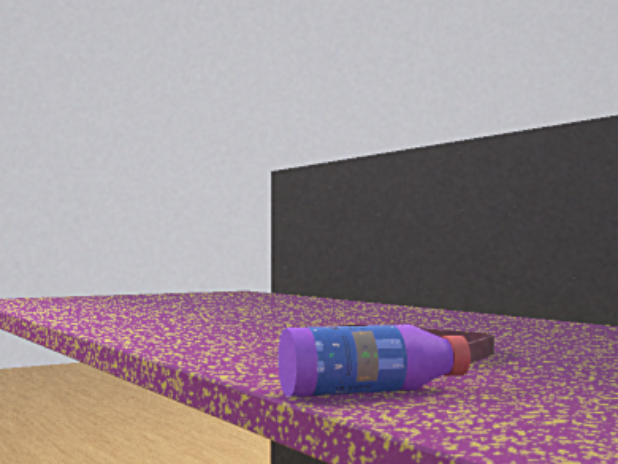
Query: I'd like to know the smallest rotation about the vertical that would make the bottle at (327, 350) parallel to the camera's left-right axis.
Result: Roughly 17 deg.
